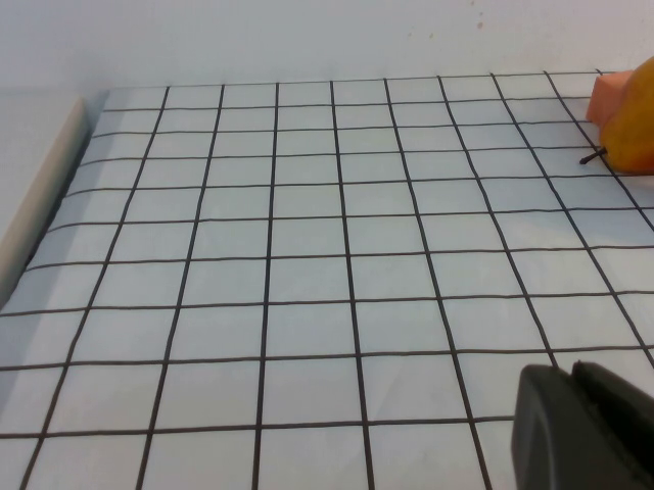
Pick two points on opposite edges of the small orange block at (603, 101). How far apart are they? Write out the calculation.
Real size ≈ 3.9 cm
Edge pixels: (595, 124), (615, 73)
Size in pixels = √((615 - 595)² + (124 - 73)²) = 55 px
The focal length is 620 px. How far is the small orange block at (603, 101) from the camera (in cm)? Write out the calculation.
Distance = focal length × real size / size in pixels = 620 × 3.9 / 55 = 44.0 cm
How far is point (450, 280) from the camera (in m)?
0.34
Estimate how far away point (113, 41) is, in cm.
48.0
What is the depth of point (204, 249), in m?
0.35
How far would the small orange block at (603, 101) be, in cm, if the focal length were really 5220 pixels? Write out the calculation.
Distance = focal length × real size / size in pixels = 5220 × 3.9 / 55 = 370.1 cm
